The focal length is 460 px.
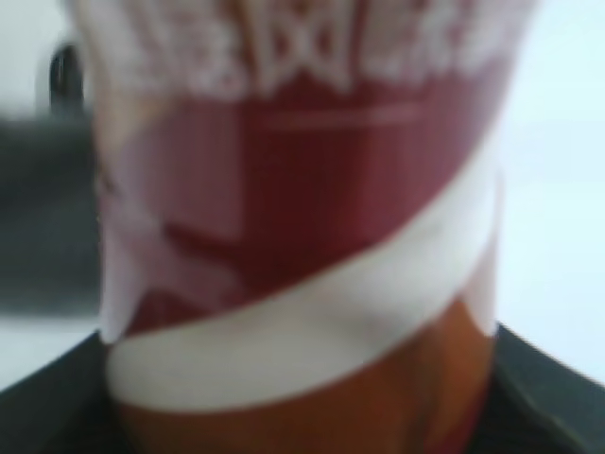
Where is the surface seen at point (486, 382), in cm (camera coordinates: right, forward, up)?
(2.8, 7.2, -2.6)

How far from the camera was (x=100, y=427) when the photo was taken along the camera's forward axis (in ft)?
0.21

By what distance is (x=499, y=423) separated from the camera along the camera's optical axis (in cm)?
6.4

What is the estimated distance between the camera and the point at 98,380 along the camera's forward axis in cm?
7.3

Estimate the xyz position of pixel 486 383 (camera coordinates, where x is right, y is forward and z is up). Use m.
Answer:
(0.028, 0.072, -0.027)

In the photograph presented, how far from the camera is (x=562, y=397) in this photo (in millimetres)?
66

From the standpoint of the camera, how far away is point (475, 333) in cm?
8.7

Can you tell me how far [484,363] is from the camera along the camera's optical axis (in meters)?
0.08

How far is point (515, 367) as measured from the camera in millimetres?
75

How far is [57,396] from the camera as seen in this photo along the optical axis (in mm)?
69

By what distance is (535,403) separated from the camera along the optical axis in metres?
0.07

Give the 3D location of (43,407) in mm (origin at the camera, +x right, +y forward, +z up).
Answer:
(-37, 66, -28)
